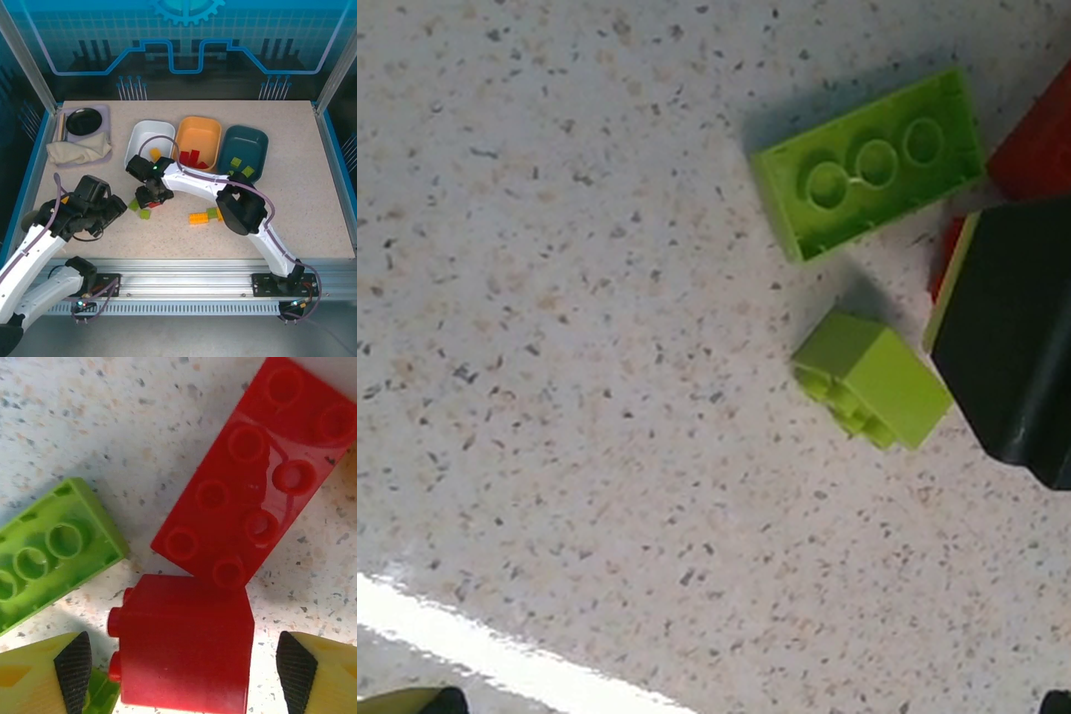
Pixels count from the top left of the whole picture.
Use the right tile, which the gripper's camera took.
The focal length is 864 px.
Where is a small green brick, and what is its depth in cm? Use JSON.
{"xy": [875, 378], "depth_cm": 22.4}
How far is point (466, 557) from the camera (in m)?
0.224
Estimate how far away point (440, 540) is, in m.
0.220
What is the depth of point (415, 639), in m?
0.223
